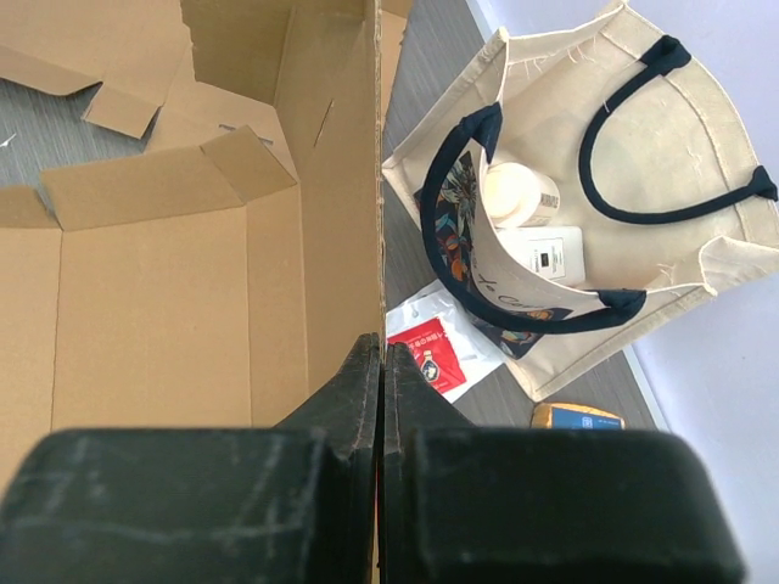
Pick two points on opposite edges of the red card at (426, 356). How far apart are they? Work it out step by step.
Actual span ≈ 7.7 cm
Opposite edges: (413, 328), (444, 391)
Span in pixels = √((444 - 413)² + (391 - 328)²) = 70 px
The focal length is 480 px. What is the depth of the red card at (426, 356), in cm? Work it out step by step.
Distance from the camera = focal length · actual span / span in pixels = 480 · 7.7 / 70 = 52.8 cm
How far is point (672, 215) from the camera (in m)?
0.468
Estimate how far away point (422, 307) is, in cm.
53.7
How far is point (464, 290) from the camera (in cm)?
43.4
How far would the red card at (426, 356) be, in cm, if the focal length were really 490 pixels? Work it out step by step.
Distance from the camera = focal length · actual span / span in pixels = 490 · 7.7 / 70 = 53.9 cm
